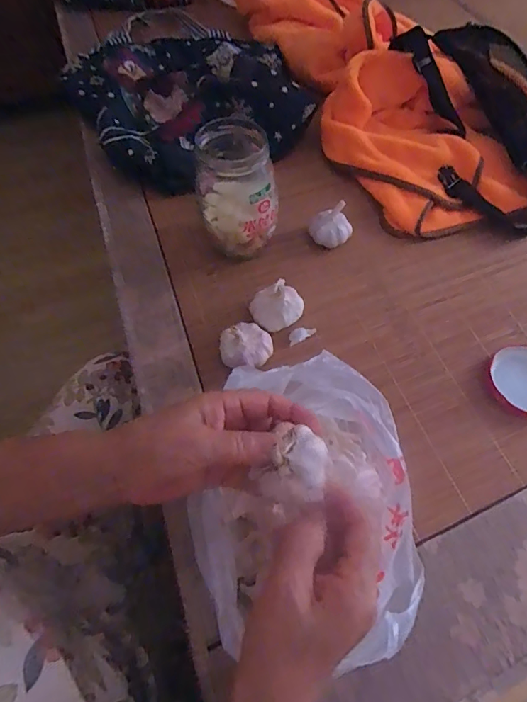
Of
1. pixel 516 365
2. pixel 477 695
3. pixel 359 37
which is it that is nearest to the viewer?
pixel 477 695

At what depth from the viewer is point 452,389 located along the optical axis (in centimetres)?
46.6

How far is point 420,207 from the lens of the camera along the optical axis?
22.93 inches

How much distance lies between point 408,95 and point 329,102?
13.5 cm

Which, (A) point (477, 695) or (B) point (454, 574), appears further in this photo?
(B) point (454, 574)

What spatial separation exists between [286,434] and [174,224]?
422 millimetres

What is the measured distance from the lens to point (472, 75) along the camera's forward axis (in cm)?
67.6

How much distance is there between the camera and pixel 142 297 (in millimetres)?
553

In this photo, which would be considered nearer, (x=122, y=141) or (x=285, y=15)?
(x=122, y=141)

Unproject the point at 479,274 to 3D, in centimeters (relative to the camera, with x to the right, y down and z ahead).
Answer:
(29.4, -10.5, 54.6)

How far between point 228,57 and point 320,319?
19.38 inches

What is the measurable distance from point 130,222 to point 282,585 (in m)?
0.522

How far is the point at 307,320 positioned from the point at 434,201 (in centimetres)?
27.6

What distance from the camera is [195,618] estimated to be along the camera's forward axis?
0.385 meters

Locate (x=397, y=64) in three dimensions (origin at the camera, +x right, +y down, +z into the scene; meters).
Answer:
(0.213, -0.459, 0.626)

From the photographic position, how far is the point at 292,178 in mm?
654

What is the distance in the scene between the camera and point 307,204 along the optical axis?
0.619 metres

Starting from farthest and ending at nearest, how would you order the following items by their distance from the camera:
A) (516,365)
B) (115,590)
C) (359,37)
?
(359,37) → (115,590) → (516,365)

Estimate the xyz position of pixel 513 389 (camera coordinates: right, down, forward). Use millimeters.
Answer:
(278, 42, 453)

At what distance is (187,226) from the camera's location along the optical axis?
62.1cm

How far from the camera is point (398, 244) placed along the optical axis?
0.572 m

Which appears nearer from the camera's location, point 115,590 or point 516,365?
point 516,365

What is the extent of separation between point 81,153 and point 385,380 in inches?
21.32
